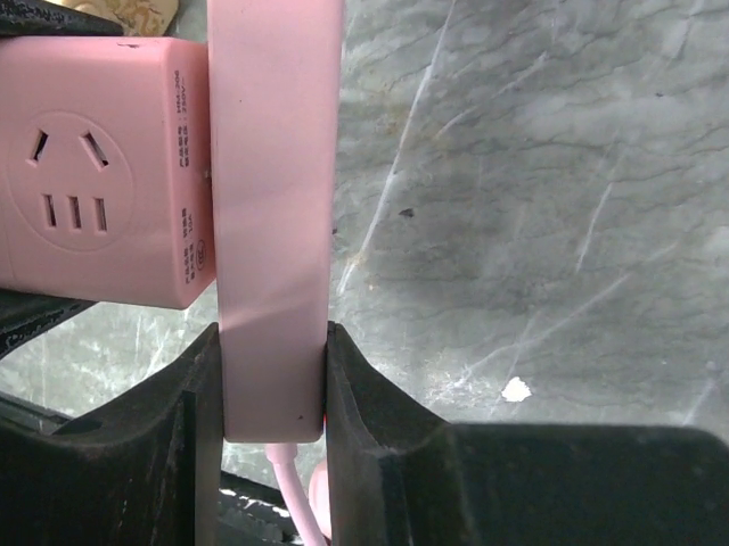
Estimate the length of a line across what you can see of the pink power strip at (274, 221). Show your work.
Real size ≈ 2.7 cm
Opposite edges: (214, 221), (330, 221)
Size in pixels = 330 - 214 = 116 px
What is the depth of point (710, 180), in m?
0.150
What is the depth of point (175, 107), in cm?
10.0
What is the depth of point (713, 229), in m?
0.150
